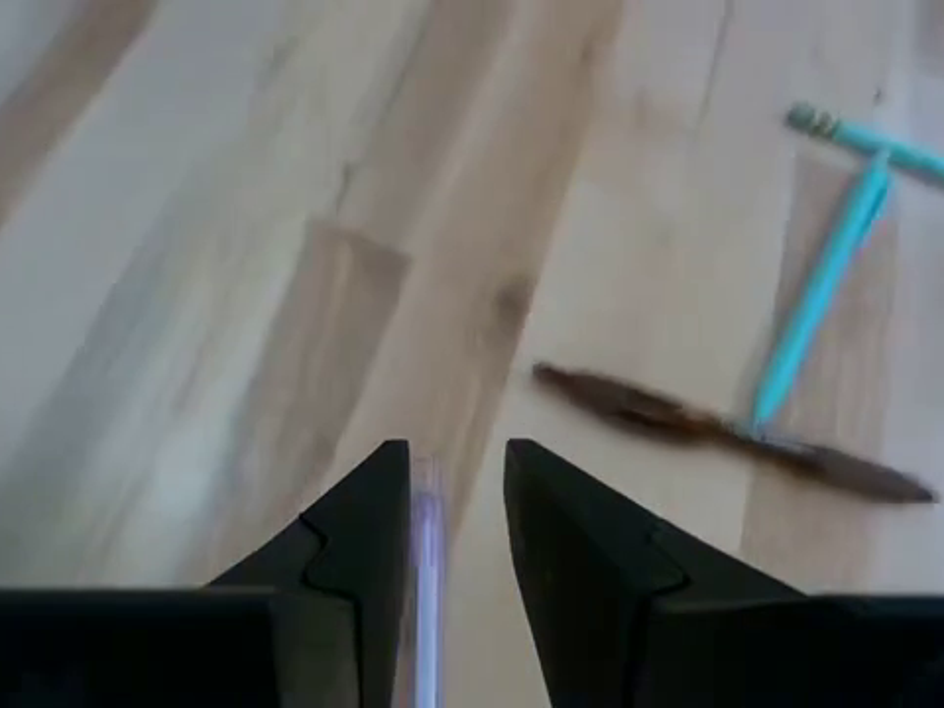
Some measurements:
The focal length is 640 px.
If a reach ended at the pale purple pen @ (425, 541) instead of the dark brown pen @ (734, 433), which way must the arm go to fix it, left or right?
right

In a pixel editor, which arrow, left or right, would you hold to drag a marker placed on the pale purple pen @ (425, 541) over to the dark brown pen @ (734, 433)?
right

